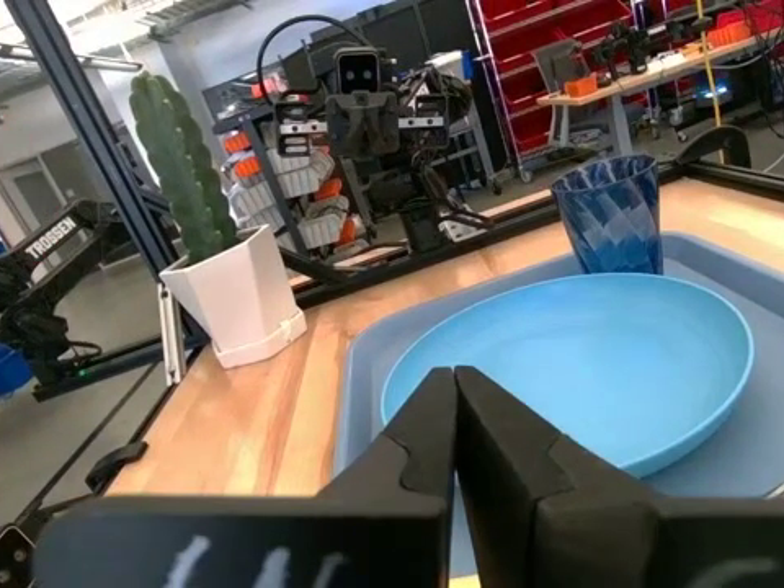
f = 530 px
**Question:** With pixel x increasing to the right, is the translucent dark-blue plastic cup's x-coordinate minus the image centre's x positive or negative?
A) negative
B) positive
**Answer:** B)

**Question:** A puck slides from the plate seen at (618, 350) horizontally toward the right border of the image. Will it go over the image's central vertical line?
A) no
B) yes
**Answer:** A)

